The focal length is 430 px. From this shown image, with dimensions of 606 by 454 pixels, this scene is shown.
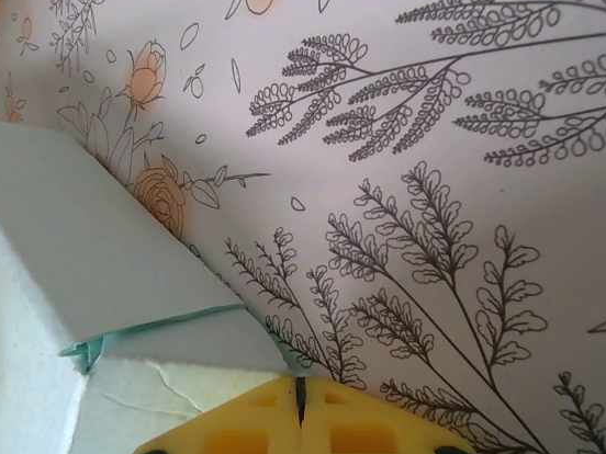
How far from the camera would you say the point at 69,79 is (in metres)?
0.154

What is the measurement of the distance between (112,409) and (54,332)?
1.8 cm

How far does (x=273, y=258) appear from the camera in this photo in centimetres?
9.9

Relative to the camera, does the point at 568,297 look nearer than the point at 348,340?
Yes

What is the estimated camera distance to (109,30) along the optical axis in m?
0.136

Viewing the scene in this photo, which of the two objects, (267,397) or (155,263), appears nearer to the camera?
(267,397)

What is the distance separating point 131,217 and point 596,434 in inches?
4.29

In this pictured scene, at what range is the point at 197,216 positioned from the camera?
0.377 ft

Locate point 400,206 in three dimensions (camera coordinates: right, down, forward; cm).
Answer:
(1.8, -0.4, 8.0)

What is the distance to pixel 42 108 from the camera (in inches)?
6.68

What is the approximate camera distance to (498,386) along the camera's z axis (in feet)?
0.231

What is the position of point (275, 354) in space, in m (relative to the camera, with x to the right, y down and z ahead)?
(-0.006, 0.028, 0.094)

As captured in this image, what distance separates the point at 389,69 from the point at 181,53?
63 millimetres

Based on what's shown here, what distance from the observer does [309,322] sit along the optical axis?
3.69 inches

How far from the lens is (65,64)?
0.156m

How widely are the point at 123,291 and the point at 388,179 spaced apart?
5.8 cm

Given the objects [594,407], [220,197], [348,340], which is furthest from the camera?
[220,197]

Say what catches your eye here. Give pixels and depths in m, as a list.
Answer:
- box [49, 257]: 0.087 m
